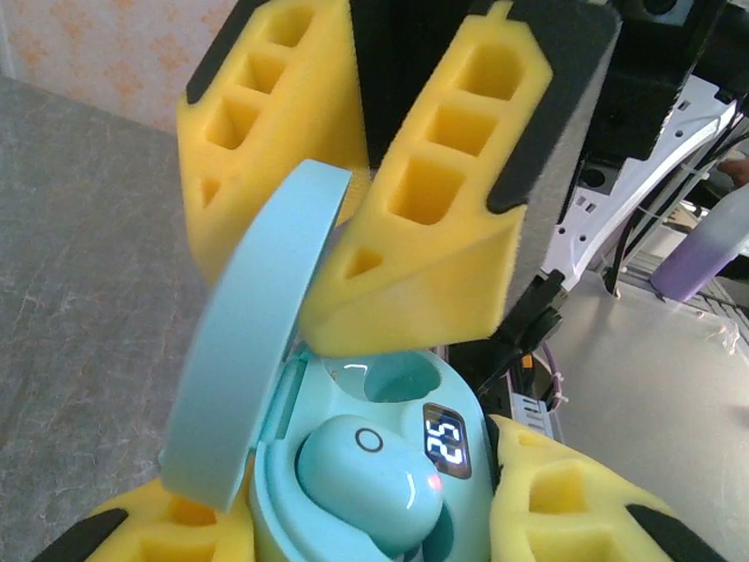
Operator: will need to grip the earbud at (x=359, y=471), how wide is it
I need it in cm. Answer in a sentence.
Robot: Width-wise, the earbud at (x=359, y=471) comes in at 1.4 centimetres.
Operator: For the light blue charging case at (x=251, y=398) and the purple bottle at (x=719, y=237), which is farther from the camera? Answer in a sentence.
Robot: Between the purple bottle at (x=719, y=237) and the light blue charging case at (x=251, y=398), the one that lies farther from the camera is the purple bottle.
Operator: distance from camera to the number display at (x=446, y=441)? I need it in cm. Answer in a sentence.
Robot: The camera sees the number display at (x=446, y=441) at a depth of 7.7 centimetres.
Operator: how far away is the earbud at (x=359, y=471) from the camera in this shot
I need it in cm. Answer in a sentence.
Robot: The camera sees the earbud at (x=359, y=471) at a depth of 6.0 centimetres.
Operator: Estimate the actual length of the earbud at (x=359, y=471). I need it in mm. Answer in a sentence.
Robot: The longest visible dimension of the earbud at (x=359, y=471) is 20 millimetres.
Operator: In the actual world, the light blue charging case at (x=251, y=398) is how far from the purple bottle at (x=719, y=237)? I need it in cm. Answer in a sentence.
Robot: The direct distance between the light blue charging case at (x=251, y=398) and the purple bottle at (x=719, y=237) works out to 85.6 centimetres.
